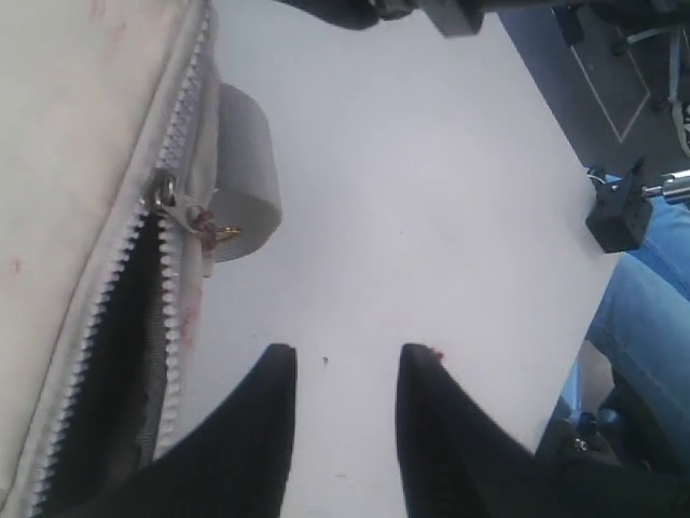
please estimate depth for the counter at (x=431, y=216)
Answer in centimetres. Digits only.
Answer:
40
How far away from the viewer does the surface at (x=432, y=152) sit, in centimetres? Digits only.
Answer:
41
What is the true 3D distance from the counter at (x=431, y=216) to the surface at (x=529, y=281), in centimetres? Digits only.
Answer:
12
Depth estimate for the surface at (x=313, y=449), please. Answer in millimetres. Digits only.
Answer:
305
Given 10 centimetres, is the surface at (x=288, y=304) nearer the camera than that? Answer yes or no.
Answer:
no
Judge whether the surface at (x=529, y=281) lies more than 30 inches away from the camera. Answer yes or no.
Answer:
no
